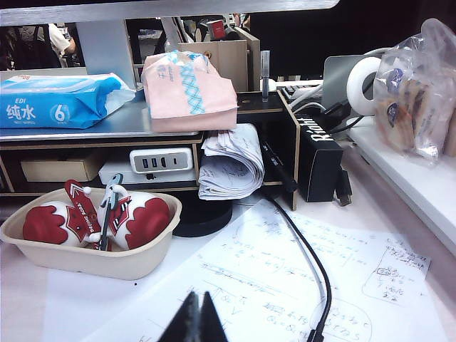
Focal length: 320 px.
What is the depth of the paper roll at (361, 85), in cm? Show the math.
Actual size ≈ 8.8 cm
Endpoints: (358, 112), (365, 59)
Size in pixels = sqrt((365 - 358)^2 + (112 - 59)^2) = 53 px
Distance = focal length * actual size / size in pixels = 320 * 8.8 / 53 = 53.1 cm
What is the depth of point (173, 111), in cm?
36.5
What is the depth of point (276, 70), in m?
0.914
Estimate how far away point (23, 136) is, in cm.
39.3
